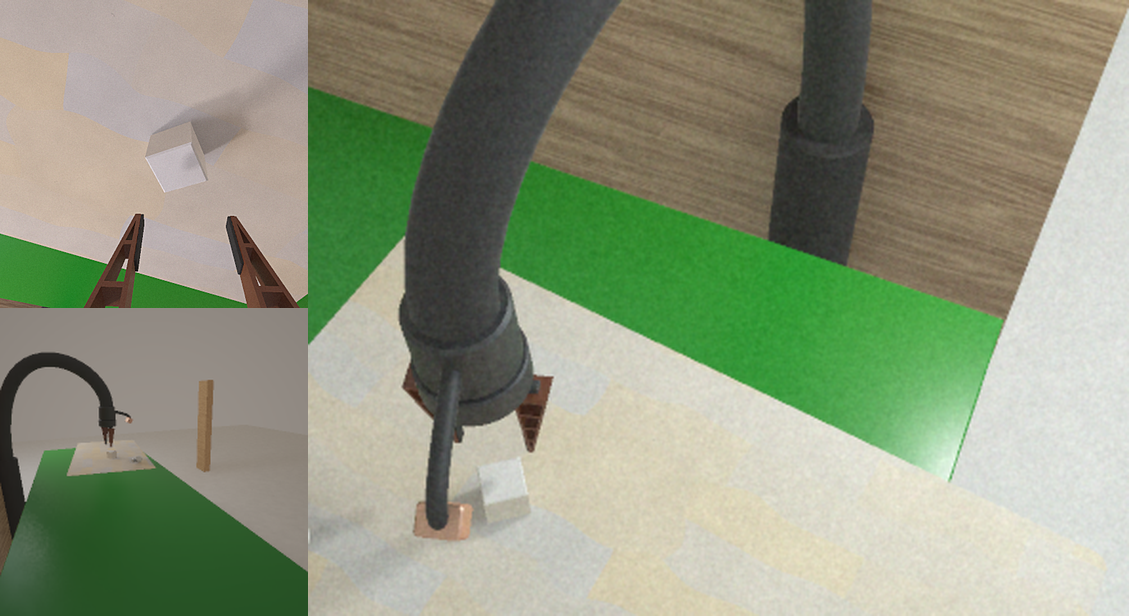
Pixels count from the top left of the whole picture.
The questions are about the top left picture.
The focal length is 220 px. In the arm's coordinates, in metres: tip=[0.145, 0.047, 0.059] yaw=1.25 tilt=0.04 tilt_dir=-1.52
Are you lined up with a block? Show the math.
Block: pixel (177, 158)
Spot straight below the gripper: (184, 162)
Error right in the image ≈ -0.007 m
Error up in the image ≈ 0.026 m
Image right, in the arm's axes = (cos(yaw), sin(yaw)) = (cos(1.25), sin(1.25)) = (0.315, 0.949)
Image up, in the arm's axes = (-sin(yaw), cos(yaw)) = (-0.949, 0.315)
Move = error right × image right + error up × image up = -0.007 × (0.315, 0.949) + 0.026 × (-0.949, 0.315) = (-0.027, 0.002) m
New position = tip + move = (0.145, 0.047) + (-0.027, 0.002) = (0.118, 0.049) m
Length of the move = √((-0.027)² + 0.002²) = 0.027 m
Lined up (within 0.02 m)? 0.027 ≥ 0.02, so no
